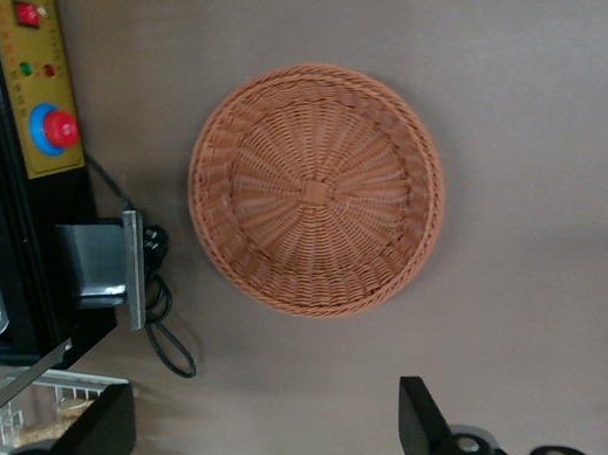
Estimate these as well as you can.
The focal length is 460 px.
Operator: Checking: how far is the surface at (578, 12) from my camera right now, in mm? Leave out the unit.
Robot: 465
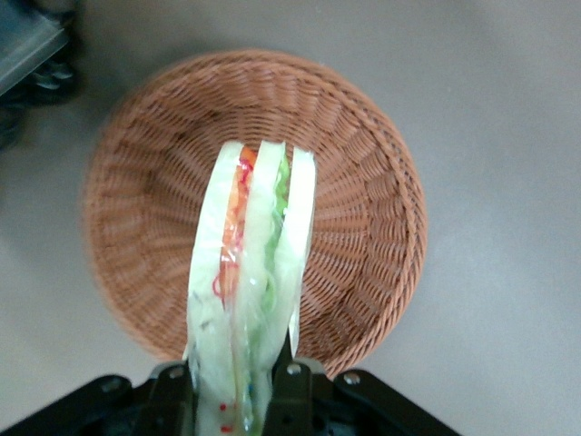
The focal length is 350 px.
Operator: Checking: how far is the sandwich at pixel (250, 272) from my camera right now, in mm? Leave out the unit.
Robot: 127
